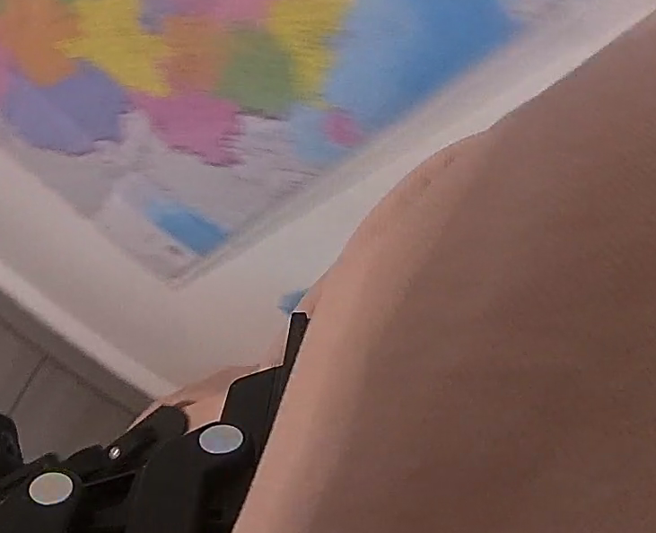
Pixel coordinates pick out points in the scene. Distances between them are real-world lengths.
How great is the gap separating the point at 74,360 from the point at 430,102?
1302 mm

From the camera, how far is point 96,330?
134.6cm

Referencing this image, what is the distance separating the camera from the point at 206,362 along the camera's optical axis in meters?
1.084

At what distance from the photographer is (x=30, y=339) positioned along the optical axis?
1302 mm

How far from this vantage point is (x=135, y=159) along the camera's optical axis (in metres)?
0.574

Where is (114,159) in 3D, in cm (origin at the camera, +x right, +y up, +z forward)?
(-24.6, 11.9, 59.4)

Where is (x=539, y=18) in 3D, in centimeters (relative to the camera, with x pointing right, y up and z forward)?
(11.9, 13.5, 27.0)

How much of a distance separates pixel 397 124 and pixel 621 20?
6.93 inches

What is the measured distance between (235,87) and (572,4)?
0.865ft

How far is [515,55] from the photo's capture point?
297 mm

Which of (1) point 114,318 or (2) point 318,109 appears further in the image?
(1) point 114,318

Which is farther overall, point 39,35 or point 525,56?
point 39,35

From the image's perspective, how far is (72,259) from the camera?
3.178 feet

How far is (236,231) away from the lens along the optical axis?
606 mm

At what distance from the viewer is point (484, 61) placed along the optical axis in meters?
0.310

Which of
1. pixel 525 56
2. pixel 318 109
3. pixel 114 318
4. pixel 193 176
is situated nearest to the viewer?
pixel 525 56

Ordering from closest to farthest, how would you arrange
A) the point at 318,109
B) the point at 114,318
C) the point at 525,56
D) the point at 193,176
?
the point at 525,56 < the point at 318,109 < the point at 193,176 < the point at 114,318

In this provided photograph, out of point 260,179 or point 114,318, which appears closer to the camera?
point 260,179

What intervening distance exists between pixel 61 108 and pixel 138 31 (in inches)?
8.18

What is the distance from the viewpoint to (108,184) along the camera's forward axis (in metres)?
0.650

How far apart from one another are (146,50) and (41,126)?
0.912 ft

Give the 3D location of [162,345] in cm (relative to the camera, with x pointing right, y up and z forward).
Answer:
(-35.2, -17.5, 114.8)

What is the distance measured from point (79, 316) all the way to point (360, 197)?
1.096 meters
